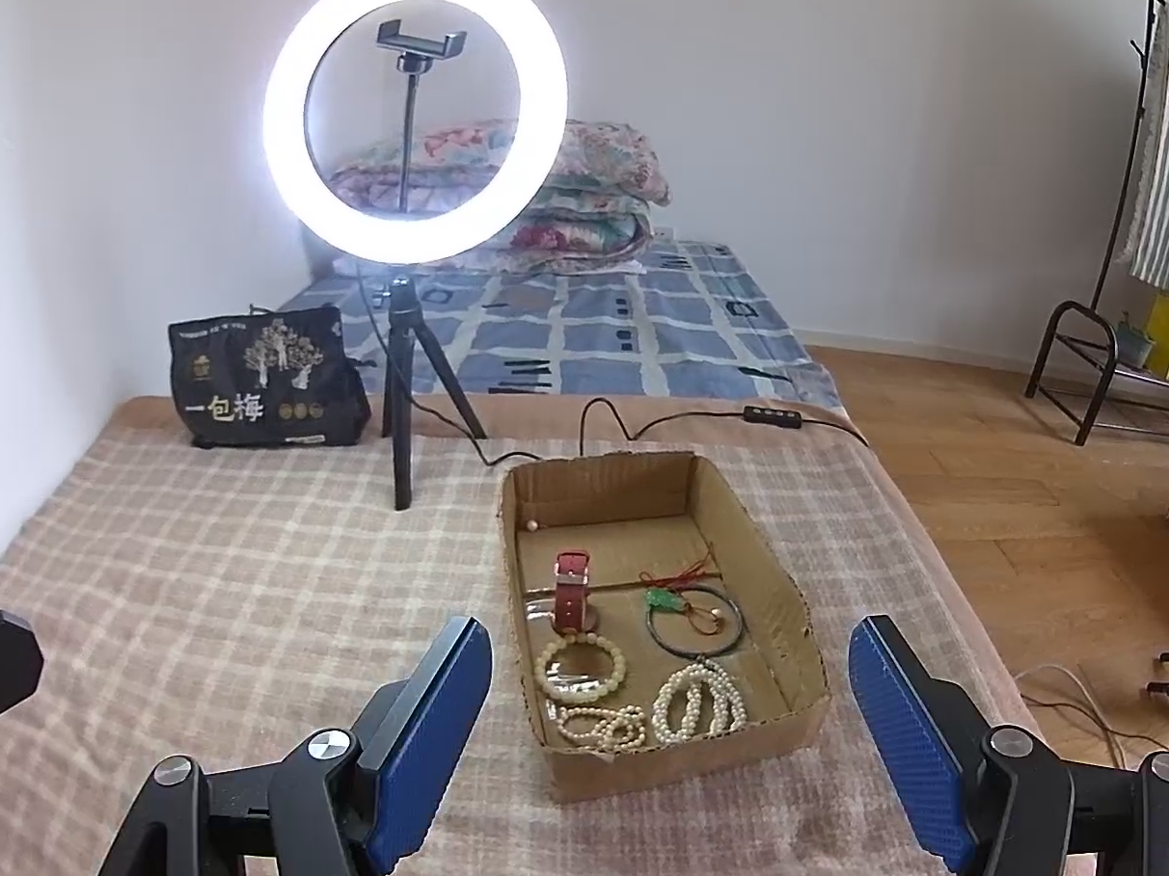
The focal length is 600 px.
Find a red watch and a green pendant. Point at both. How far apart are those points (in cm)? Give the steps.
Red watch: pixel (572, 594), depth ≈ 36.3 cm
Green pendant: pixel (663, 601), depth ≈ 42.4 cm
Difference across the image ≈ 5.9 cm
Depth difference = 42.4 - 36.3 = 6.1 cm
Straight-line distance = √(difference across the image² + depth difference²) = √(5.9² + 6.1²) = 8.5 cm
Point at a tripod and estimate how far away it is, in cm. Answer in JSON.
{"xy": [413, 107], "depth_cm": 36.7}
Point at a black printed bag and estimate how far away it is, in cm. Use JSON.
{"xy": [263, 391], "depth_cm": 51.7}
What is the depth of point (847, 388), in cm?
161.7
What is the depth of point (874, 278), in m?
1.745
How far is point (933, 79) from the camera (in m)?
1.372
